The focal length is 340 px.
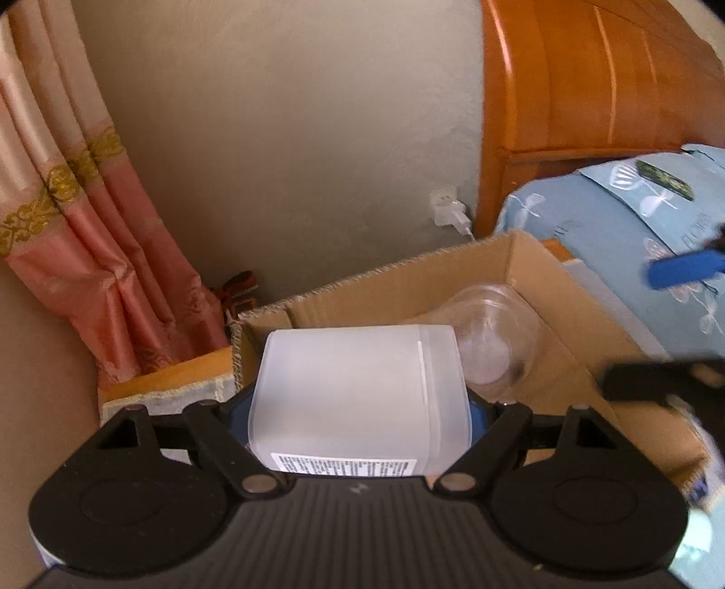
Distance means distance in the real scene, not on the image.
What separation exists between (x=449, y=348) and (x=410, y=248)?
839 mm

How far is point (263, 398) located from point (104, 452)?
0.215 feet

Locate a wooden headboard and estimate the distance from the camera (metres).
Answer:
(589,91), 0.525 metres

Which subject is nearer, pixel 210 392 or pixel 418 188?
pixel 210 392

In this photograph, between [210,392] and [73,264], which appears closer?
[210,392]

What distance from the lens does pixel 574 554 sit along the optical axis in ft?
0.115

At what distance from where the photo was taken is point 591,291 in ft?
0.996

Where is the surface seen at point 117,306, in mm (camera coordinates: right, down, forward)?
(-357, 3, 407)

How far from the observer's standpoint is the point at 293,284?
35.76 inches

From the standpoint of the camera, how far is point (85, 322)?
0.418 meters

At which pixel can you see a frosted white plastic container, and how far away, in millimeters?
(358, 394), 117 millimeters

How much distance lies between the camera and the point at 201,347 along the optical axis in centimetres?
60.8

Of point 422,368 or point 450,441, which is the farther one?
point 422,368

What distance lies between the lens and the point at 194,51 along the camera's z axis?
1.474 feet

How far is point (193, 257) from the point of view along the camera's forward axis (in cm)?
75.9

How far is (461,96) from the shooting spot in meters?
0.666

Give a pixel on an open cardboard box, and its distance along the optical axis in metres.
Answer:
(399, 281), 0.264 metres

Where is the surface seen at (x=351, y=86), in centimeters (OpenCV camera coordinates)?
(-1.5, -45.4, 59.9)

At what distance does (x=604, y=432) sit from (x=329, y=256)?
0.838 m

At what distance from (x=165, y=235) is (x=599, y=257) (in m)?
0.752
